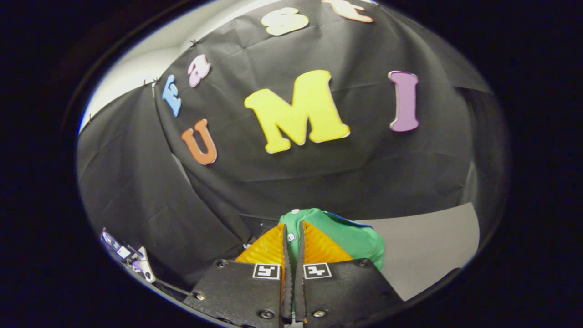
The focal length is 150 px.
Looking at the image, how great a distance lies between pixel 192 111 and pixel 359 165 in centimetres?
97.5

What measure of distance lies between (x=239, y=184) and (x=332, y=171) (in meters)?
0.56

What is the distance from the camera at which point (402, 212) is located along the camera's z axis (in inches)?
24.95

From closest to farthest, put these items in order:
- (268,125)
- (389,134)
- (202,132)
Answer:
(389,134), (268,125), (202,132)

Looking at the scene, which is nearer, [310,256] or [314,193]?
[310,256]

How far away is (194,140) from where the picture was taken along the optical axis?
30.57 inches

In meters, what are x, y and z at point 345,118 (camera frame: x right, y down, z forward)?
(0.183, -0.197, 0.486)

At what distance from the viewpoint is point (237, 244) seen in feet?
3.80

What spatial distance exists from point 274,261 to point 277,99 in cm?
57.2

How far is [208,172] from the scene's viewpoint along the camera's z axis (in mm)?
894

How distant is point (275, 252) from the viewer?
3.40 inches

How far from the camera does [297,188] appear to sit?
2.415ft

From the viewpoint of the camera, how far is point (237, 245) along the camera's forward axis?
1159mm

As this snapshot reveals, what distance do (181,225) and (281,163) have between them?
1061 mm

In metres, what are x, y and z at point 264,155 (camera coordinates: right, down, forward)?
(-0.145, -0.056, 0.679)

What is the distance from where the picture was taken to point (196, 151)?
825 millimetres

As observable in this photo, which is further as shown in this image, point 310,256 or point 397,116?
point 397,116

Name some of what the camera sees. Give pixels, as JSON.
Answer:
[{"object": "black cloth wall", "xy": [137, 182]}, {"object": "plain grey counter", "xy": [432, 246]}, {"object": "green garment", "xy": [350, 239]}]
